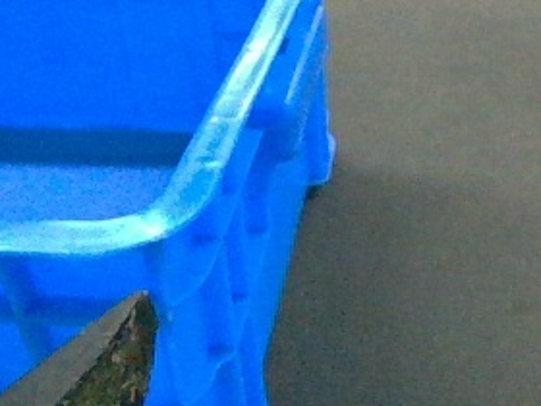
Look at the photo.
Please report the distance between the lens and the spot at pixel (267, 238). Answer in mm. Tell me briefly. Along the camera's viewing axis, the spot at pixel (267, 238) is 352 mm out.
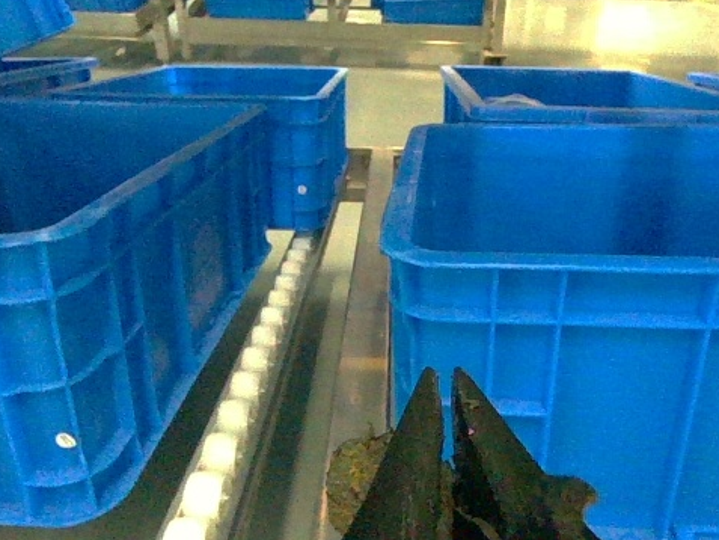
Please report the distance between the lens and the spot at pixel (555, 373). Answer in mm. Tell me briefly. Along the camera's viewing axis, the spot at pixel (555, 373) is 268 mm out.
